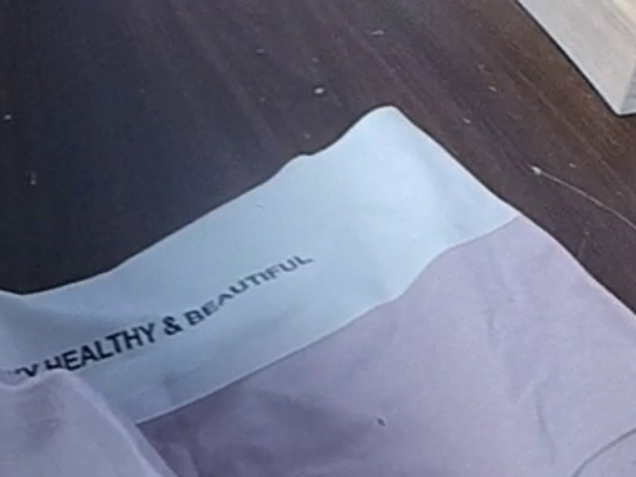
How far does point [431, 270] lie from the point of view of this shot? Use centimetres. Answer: Estimated at 22.8 centimetres.
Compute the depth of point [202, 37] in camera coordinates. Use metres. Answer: Roughly 0.337 metres.
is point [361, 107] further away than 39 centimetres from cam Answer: No
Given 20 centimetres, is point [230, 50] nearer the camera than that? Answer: No
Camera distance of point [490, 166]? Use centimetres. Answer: Roughly 26.8 centimetres.
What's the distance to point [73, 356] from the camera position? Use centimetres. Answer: About 20.9 centimetres from the camera.
